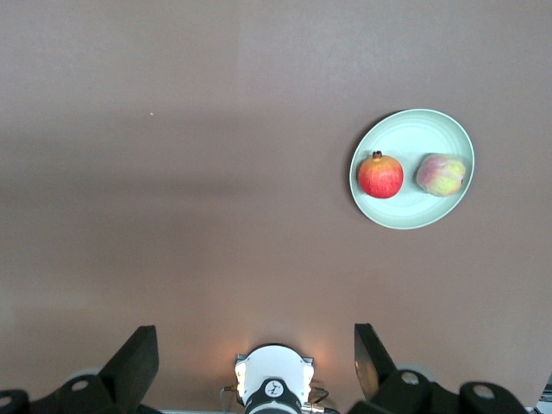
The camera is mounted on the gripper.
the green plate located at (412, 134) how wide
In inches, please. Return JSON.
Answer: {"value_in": 8.9}
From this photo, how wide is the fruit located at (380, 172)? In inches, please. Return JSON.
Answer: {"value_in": 3.0}
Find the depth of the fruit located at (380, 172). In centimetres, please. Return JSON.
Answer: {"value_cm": 56.0}
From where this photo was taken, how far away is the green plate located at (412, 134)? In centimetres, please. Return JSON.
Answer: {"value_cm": 59.8}
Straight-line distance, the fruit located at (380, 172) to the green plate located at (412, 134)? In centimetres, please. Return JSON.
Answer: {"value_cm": 10.9}
